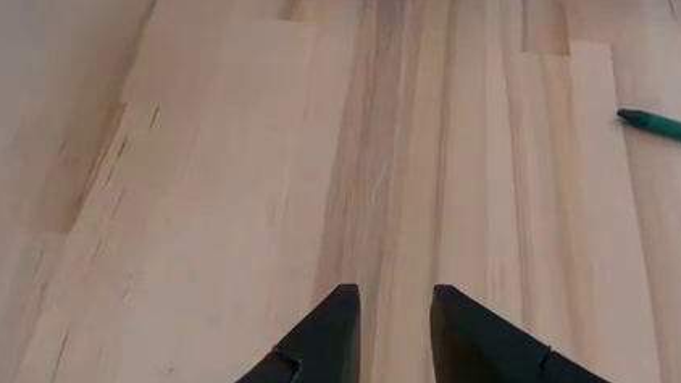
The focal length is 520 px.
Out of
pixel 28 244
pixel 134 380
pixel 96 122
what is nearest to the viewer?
pixel 134 380

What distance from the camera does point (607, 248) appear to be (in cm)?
23.1

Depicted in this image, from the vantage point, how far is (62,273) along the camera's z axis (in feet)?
0.730

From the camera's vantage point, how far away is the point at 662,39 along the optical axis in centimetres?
29.1

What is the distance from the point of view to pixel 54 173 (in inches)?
9.66

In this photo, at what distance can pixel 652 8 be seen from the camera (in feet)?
0.990

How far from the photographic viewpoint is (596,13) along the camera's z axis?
300 millimetres

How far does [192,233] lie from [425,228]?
103 mm

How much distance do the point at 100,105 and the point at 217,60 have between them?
62 millimetres

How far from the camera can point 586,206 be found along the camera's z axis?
0.241m

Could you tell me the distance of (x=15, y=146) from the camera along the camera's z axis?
0.828ft

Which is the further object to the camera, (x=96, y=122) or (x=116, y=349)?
(x=96, y=122)

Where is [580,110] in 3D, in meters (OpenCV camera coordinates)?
(0.123, -0.041, 0.267)

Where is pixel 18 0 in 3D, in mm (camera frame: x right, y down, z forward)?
(-179, -106, 297)

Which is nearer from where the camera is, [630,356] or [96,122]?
[630,356]

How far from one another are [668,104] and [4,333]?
1.079ft

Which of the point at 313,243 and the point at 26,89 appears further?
the point at 26,89

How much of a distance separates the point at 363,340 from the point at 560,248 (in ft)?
0.320

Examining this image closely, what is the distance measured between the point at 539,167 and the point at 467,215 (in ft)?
0.151

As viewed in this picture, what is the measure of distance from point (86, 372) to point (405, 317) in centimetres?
12.9

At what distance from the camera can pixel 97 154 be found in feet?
0.823

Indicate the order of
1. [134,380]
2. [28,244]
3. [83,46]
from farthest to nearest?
[83,46]
[28,244]
[134,380]

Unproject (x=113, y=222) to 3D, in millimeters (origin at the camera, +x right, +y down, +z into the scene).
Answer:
(-101, 14, 234)
